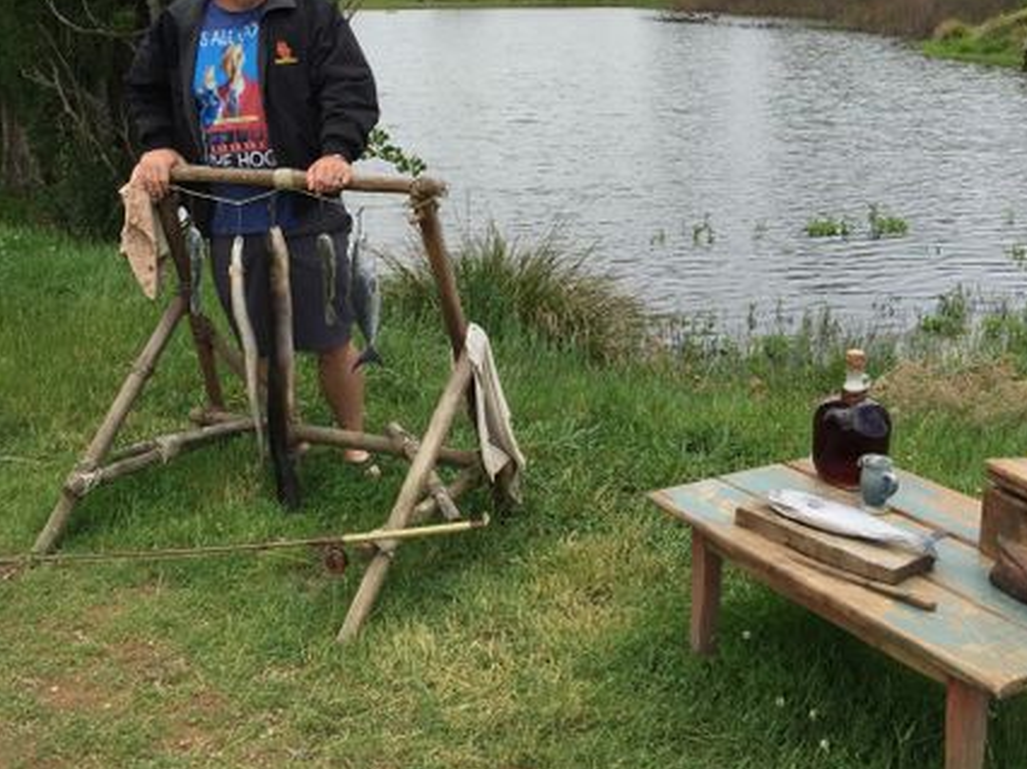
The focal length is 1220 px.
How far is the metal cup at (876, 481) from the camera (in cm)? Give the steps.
Edge pixels: (878, 453), (878, 509)
True size ~ 16.1 cm
Size in the image = 509 - 453 = 56 px
Distance = focal length * true size / size in the image = 1220 * 16.1 / 56 = 350.8 cm
